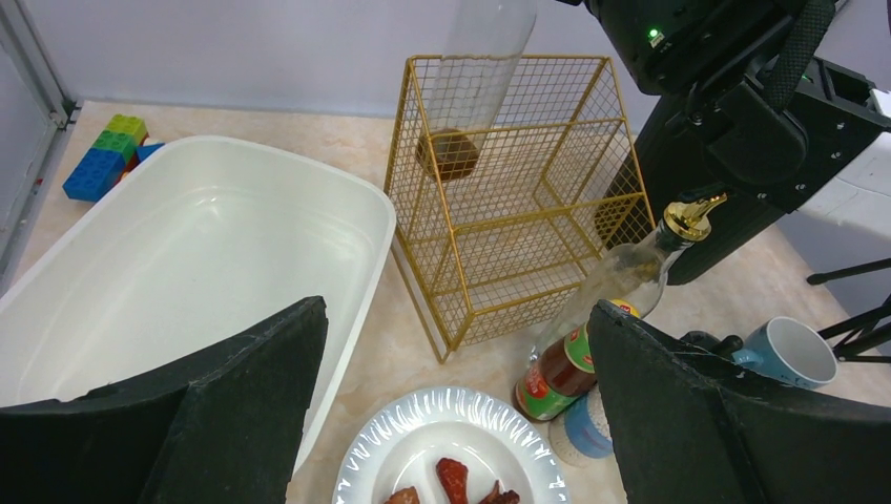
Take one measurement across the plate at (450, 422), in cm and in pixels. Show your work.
Actual size ≈ 18.3 cm
Edges: (352, 445), (547, 445)
Apparent size = 547 − 352 = 195 px
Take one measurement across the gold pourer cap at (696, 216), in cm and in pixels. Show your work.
Actual size ≈ 2.8 cm
Edges: (694, 203), (700, 240)
Apparent size = √((700 − 694)² + (240 − 203)²) = 37 px
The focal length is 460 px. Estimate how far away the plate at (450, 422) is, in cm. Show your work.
Distance from the camera = focal length × actual size ÷ apparent size = 460 × 18.3 ÷ 195 = 43.2 cm
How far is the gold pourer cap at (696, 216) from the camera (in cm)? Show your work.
Distance from the camera = focal length × actual size ÷ apparent size = 460 × 2.8 ÷ 37 = 34.8 cm
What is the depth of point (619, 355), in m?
0.120
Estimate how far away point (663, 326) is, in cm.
61.4
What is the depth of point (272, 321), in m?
0.118
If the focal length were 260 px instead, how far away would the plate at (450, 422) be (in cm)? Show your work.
Distance from the camera = focal length × actual size ÷ apparent size = 260 × 18.3 ÷ 195 = 24.4 cm
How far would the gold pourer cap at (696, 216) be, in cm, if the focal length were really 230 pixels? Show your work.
Distance from the camera = focal length × actual size ÷ apparent size = 230 × 2.8 ÷ 37 = 17.4 cm
